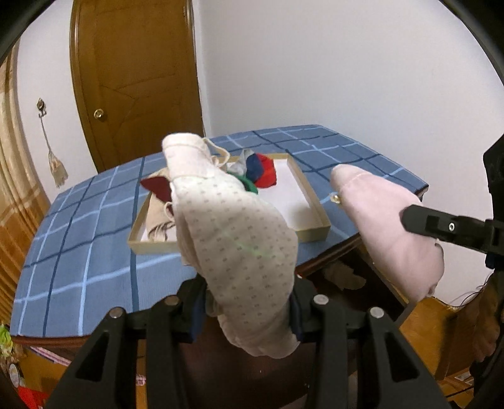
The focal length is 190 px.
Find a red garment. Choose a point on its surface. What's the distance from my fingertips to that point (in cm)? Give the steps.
Where the fingertips would meet: pixel (246, 265), depth ~ 13.1 cm
Red garment: pixel (268, 179), depth ~ 37.2 cm
Forward = object depth - fingertip depth = 37.2 - 13.1 = 24.1 cm
Right of the fingertips ~ 4.3 cm
Down from the fingertips ~ -10.4 cm
Total distance = sqrt(forward**2 + right**2 + down**2) = sqrt(24.1**2 + 4.3**2 + (-10.4)**2) = 26.6 cm
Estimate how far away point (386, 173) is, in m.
0.427
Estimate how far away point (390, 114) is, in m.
0.524
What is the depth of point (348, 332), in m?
0.061
